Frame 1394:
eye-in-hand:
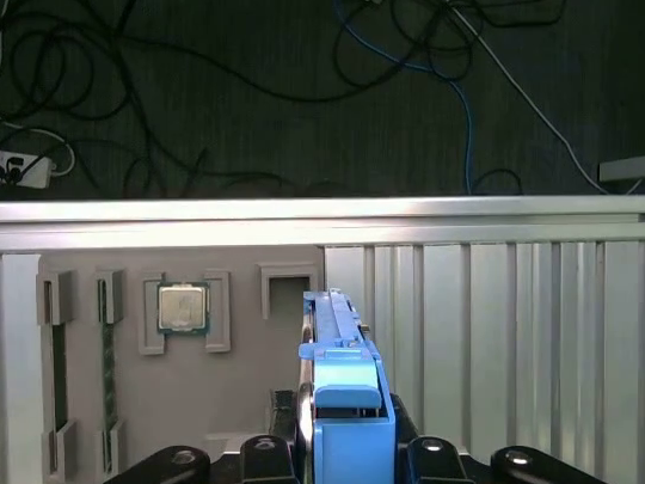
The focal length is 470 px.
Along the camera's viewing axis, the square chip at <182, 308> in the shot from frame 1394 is 33.8cm out.
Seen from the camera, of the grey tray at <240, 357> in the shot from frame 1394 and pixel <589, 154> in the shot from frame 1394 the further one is pixel <589, 154> in the shot from frame 1394.
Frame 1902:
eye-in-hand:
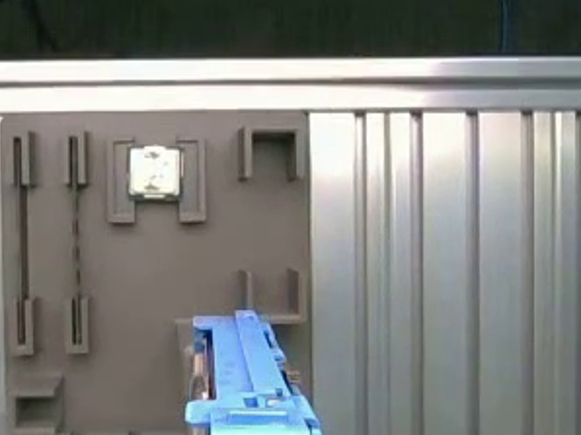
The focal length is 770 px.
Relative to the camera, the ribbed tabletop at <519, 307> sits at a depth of 56.3cm.
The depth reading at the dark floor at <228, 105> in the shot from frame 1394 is 117.5cm.
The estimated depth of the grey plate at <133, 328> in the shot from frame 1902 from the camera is 51.4cm.
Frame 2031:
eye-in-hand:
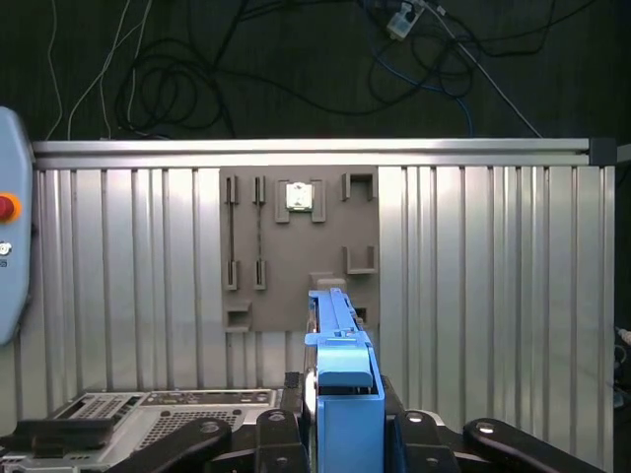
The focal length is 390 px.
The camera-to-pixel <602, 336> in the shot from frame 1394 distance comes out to 40.3cm.
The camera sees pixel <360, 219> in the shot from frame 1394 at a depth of 37.5cm.
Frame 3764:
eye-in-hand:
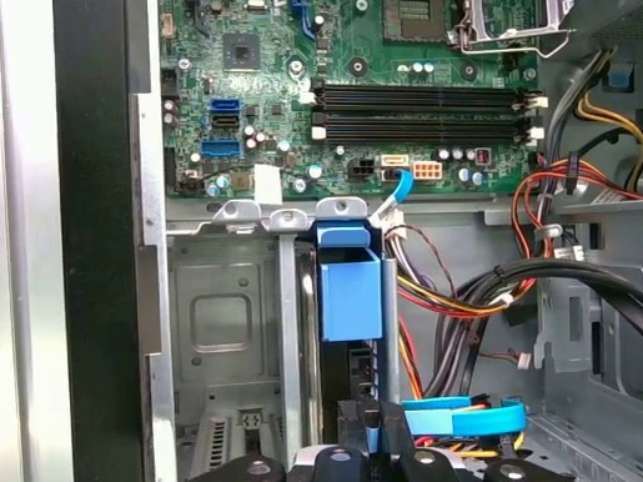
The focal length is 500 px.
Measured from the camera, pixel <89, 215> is 14.0cm away.
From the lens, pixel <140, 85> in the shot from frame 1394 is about 114.4cm away.
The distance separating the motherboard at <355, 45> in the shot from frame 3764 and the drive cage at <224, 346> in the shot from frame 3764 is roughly 21.1cm.
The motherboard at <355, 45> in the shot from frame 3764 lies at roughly 31.6cm from the camera.
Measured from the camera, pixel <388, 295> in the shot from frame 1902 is 54.9cm away.
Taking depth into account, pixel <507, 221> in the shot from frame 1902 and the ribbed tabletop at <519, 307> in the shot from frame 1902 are 6.1cm apart.
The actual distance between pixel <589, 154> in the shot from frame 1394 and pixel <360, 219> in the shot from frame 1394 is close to 119.5cm.
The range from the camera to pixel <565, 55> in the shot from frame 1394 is 128.3cm.
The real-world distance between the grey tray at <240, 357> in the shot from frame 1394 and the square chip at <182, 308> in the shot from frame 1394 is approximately 5.8cm.
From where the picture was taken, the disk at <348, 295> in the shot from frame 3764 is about 16.6cm away.
